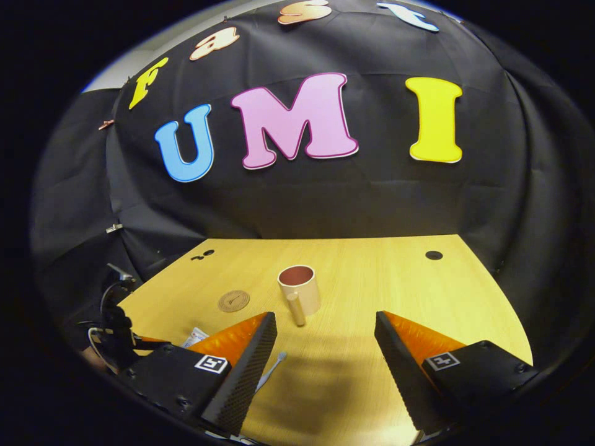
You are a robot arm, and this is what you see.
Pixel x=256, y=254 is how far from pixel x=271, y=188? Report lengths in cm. 26.4 centimetres
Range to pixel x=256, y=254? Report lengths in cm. 68.8 centimetres
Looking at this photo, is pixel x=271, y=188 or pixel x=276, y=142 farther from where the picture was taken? pixel x=271, y=188
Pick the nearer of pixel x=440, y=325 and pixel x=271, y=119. pixel x=440, y=325
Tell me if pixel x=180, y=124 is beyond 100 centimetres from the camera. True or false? false
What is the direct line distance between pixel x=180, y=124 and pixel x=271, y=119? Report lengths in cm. 37.5 centimetres
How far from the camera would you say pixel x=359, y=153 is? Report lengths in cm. 51.3 centimetres
